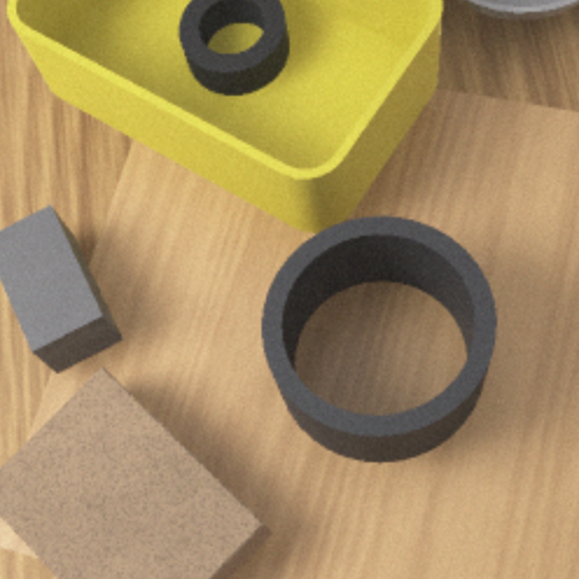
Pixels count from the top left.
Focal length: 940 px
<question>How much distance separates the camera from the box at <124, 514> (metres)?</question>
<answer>Estimated at 0.374 metres.</answer>
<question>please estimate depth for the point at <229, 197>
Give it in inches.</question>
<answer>Roughly 17.9 inches.</answer>
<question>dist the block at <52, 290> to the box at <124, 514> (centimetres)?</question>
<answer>approx 10.5 centimetres</answer>
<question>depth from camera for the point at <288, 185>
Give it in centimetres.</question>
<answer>Roughly 40.7 centimetres.</answer>
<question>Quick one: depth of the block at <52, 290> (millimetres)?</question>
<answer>About 412 millimetres from the camera.</answer>
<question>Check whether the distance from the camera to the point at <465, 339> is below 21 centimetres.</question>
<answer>no</answer>
